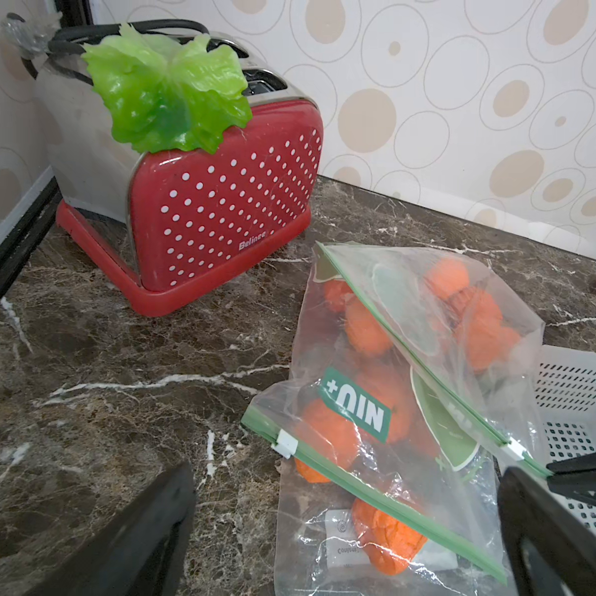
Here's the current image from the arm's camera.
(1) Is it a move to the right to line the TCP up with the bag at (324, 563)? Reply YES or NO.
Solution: NO
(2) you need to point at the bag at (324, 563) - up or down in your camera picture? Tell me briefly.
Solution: Down, toward the bag at (324, 563).
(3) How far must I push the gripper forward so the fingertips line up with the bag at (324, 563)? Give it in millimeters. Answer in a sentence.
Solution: I'd say 105 mm.
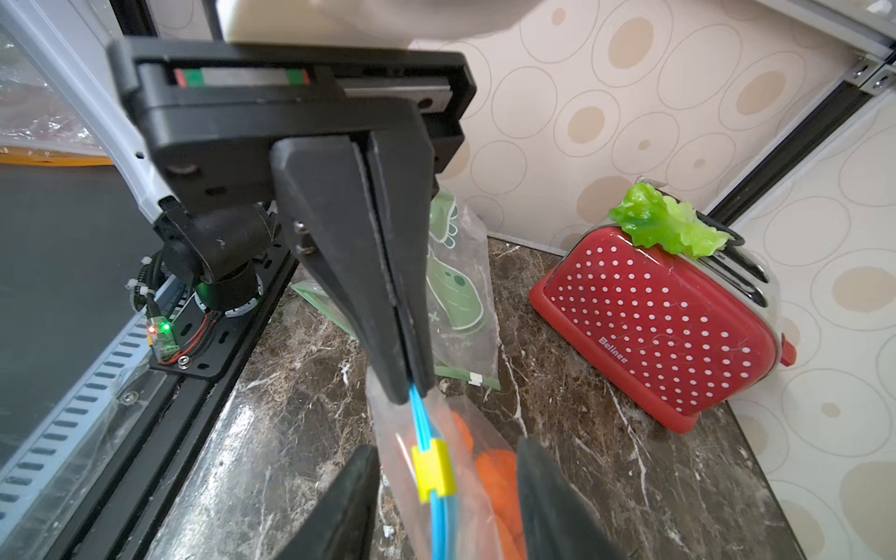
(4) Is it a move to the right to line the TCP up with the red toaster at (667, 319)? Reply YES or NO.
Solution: YES
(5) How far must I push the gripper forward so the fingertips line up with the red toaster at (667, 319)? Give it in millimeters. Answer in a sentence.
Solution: I'd say 258 mm.
